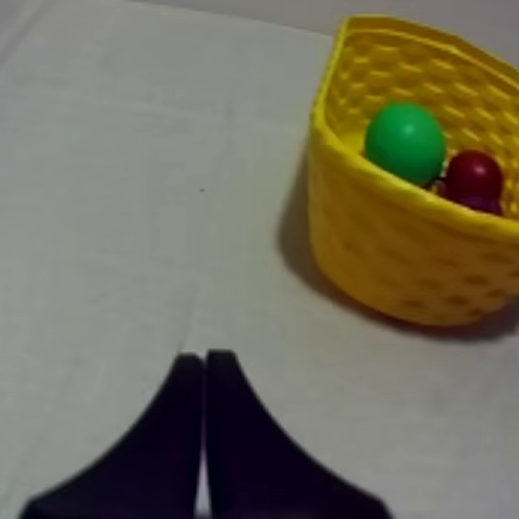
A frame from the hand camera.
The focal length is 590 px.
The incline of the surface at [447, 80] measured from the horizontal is 85°.
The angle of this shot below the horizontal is 47°.
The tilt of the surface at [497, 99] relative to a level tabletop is 83°.
